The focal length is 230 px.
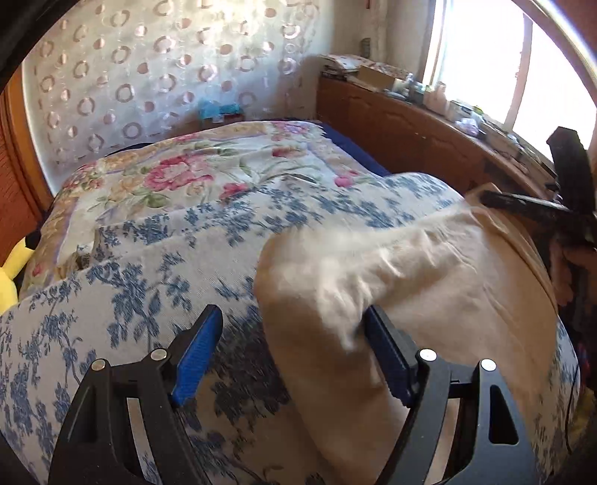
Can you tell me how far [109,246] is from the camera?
357 millimetres

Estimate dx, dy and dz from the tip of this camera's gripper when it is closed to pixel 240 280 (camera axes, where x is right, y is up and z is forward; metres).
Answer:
(-0.036, 0.014, 0.025)

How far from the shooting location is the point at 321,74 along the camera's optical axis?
1536 mm

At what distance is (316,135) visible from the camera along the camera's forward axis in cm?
106.5

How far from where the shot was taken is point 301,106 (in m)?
1.70

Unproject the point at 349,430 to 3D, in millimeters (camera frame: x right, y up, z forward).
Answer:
(27, -87, 84)

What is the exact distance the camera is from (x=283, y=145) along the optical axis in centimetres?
92.0

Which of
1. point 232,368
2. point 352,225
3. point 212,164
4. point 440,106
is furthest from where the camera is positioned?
point 440,106

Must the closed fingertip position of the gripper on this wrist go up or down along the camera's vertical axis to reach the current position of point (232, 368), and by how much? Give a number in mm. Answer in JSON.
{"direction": "down", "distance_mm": 32}

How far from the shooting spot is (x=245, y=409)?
102mm

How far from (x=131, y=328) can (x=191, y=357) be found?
0.279ft

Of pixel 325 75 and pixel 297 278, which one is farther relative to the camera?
pixel 325 75

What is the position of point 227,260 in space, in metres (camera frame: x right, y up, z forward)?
(-0.048, -0.007, 0.165)

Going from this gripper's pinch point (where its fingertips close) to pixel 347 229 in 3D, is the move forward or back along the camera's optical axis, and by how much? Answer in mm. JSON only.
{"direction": "forward", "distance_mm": 69}

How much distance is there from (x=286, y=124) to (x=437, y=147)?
0.86 m

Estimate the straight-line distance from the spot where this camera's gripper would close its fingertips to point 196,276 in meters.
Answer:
0.07

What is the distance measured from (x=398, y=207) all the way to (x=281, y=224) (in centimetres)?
13.4

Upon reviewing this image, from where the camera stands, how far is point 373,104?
126.0cm

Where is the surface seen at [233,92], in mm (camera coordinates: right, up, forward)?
(-444, 1196, 1389)

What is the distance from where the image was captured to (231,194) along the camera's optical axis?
665 mm

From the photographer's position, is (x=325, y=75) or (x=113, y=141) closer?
(x=113, y=141)

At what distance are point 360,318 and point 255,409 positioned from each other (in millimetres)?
76

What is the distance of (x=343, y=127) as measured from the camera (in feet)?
5.24

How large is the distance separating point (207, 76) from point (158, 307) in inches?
69.68

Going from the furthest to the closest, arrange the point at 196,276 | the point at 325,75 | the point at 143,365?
the point at 325,75
the point at 196,276
the point at 143,365

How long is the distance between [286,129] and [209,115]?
2.282 ft

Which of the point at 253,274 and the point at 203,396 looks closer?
the point at 203,396
